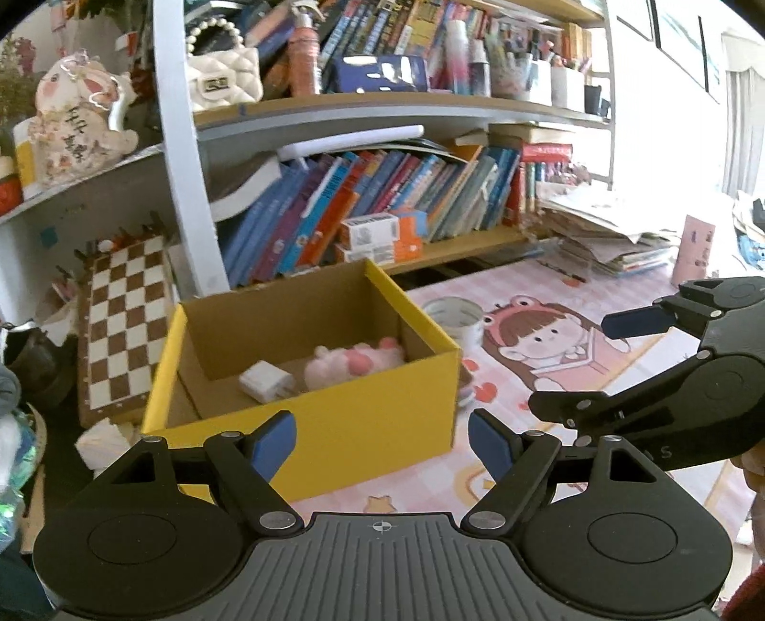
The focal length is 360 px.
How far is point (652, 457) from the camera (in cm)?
9.4
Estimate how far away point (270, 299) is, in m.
0.400
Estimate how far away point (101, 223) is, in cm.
54.5
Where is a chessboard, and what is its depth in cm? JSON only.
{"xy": [125, 307], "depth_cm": 38.3}
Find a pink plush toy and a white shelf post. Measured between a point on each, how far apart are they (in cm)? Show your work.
Pink plush toy: pixel (338, 365), depth: about 32.2 cm
White shelf post: pixel (181, 149), depth: about 34.9 cm
Difference across the image: about 33.0 cm
Depth difference = 34.9 - 32.2 = 2.7 cm
Straight-line distance = sqrt(difference across the image^2 + depth difference^2) = sqrt(33.0^2 + 2.7^2) = 33.1 cm
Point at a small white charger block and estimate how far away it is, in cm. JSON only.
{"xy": [264, 380], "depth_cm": 37.8}
